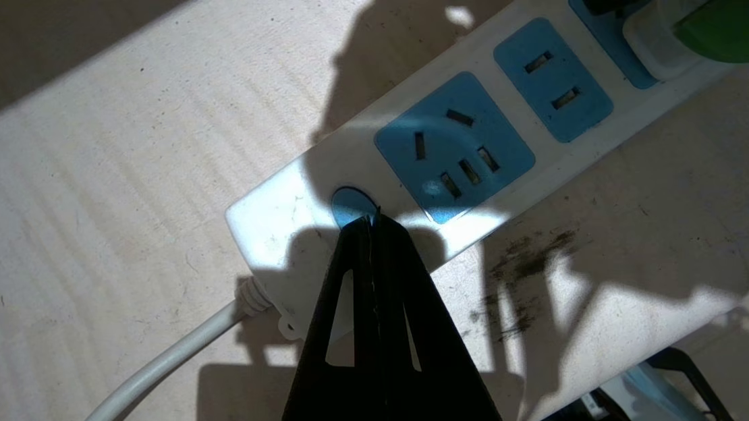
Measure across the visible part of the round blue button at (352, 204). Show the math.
Physical size ≈ 1.3 cm
Endpoints: (331, 210), (371, 199)
Size in the image = √((371 - 331)² + (210 - 199)²) = 41 px
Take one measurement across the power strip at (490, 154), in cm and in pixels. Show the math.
Physical size ≈ 5.8 cm
Endpoints: (428, 63), (528, 208)
Size in the image = √((528 - 428)² + (208 - 63)²) = 176 px
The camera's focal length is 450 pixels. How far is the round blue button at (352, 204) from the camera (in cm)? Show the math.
Depth = focal length × physical size / size in the image = 450 × 1.3 / 41 = 14.3 cm
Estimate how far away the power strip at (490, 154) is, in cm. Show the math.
Depth = focal length × physical size / size in the image = 450 × 5.8 / 176 = 14.8 cm
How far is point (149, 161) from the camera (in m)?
0.198
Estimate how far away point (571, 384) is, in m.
0.181
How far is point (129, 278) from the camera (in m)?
0.199
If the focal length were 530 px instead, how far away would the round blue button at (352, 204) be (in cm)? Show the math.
Depth = focal length × physical size / size in the image = 530 × 1.3 / 41 = 16.8 cm
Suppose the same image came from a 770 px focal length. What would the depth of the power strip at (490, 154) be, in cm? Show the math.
Depth = focal length × physical size / size in the image = 770 × 5.8 / 176 = 25.4 cm
